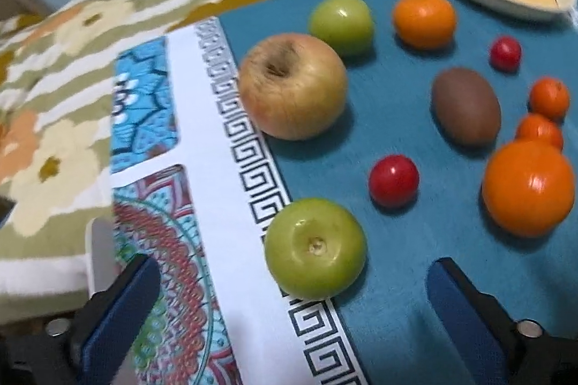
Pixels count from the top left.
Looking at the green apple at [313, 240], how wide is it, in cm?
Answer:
4.9 centimeters
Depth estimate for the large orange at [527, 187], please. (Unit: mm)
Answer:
143 millimeters
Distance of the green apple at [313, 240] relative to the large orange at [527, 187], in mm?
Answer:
117 millimeters
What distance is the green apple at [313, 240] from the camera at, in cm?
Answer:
15.0 centimeters
